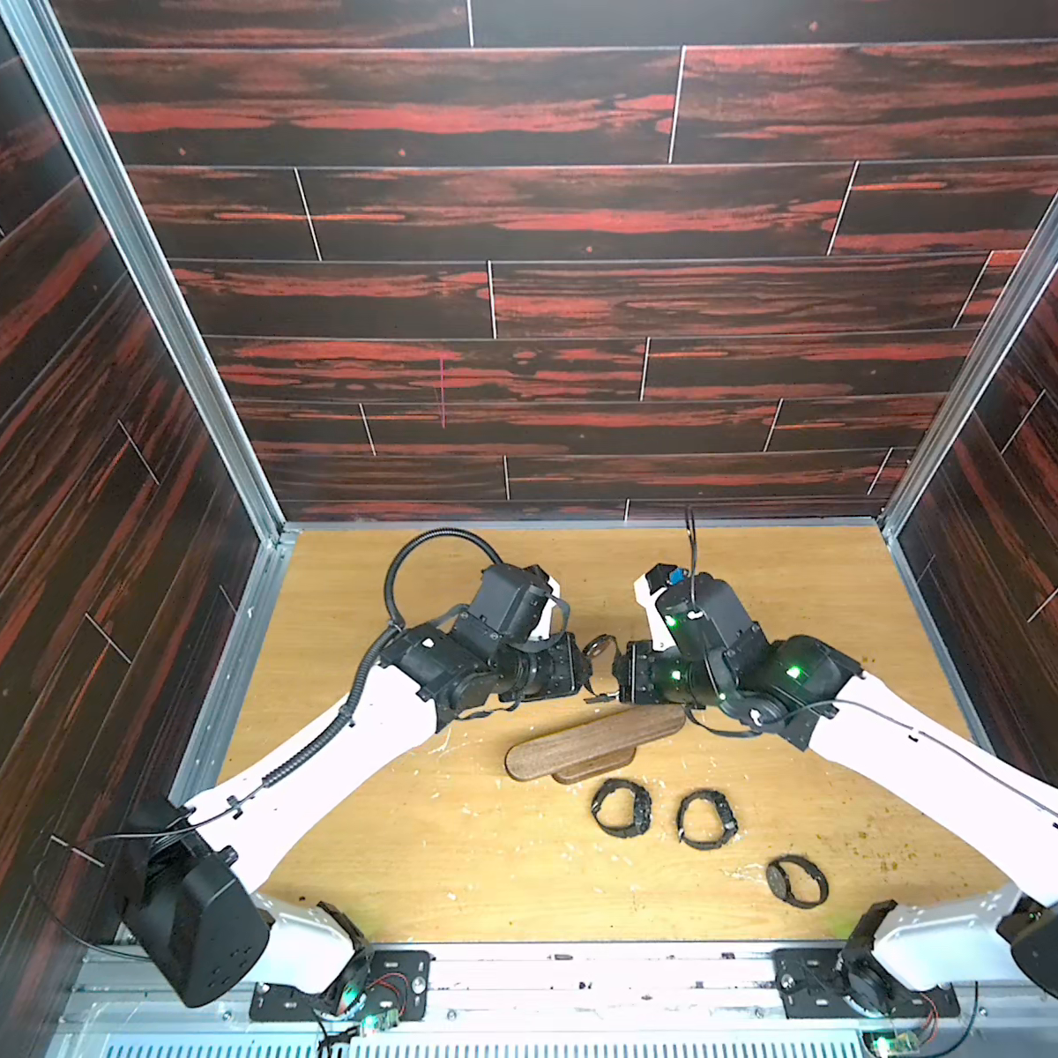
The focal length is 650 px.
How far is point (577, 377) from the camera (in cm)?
99.5
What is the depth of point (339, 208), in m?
0.818
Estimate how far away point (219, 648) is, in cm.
109.8
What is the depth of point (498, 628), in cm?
57.8
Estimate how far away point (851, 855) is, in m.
0.852
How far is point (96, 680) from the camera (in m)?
0.790
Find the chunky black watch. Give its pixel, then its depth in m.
(642, 817), 0.840 m
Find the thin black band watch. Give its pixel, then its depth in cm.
(778, 882), 80.8 cm
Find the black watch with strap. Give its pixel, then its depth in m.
(731, 826), 0.838 m
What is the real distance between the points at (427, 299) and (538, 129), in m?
0.256
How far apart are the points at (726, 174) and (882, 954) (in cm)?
87.7
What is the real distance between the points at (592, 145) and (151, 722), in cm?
94.2
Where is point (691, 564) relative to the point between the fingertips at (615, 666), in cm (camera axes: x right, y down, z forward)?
6.9, -11.6, -9.2
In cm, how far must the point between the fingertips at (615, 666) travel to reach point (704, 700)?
17.5
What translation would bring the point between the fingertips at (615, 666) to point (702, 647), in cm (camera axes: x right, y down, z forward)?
5.6, -4.0, -19.5
